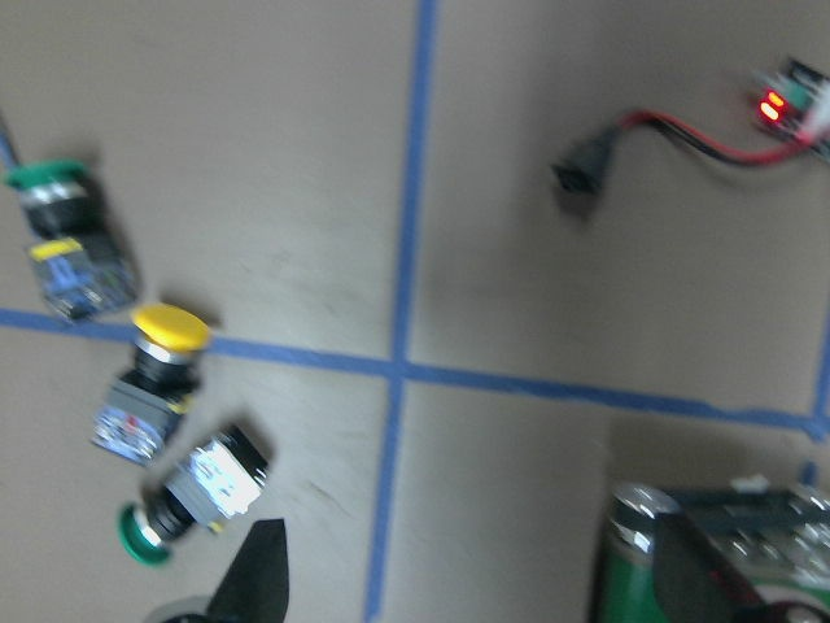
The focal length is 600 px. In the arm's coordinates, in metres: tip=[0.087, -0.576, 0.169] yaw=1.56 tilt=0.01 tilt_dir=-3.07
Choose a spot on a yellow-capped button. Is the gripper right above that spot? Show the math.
Yellow-capped button: at (169, 325)
Where the gripper would land: (443, 382)
Gap right in the image ≈ -0.139 m
Gap up in the image ≈ 0.039 m
Image right, in the arm's axes = (cos(yaw), sin(yaw)) = (cos(1.56), sin(1.56)) = (0.011, 1.000)
Image up, in the arm's axes = (-sin(yaw), cos(yaw)) = (-1.000, 0.011)
Move = gap right × image right + gap up × image up = -0.139 × (0.011, 1.000) + 0.039 × (-1.000, 0.011) = (-0.041, -0.139) m
New position = tip + move = (0.087, -0.576) + (-0.041, -0.139) = (0.046, -0.715) m
Distance to move = √((-0.041)² + (-0.139)²) = 0.145 m
Lined up (within 0.02 m)? 0.145 ≥ 0.02, so no
